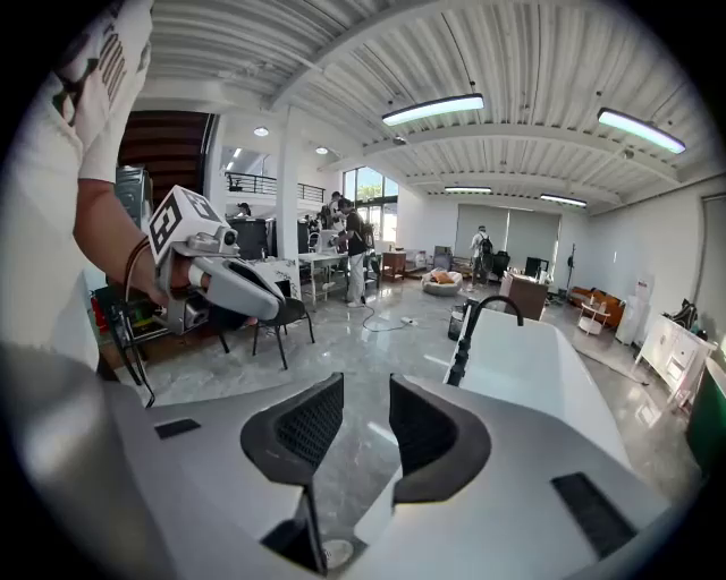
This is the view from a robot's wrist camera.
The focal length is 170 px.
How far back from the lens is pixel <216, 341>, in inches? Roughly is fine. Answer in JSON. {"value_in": 59}
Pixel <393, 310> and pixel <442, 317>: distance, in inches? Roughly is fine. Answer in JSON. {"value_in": 30}
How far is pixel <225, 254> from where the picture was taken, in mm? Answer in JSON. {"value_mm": 197}
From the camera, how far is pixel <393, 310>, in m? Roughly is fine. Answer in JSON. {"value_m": 2.63}
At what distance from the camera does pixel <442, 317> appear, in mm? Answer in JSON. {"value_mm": 2448}
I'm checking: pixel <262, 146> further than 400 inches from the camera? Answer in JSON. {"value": false}
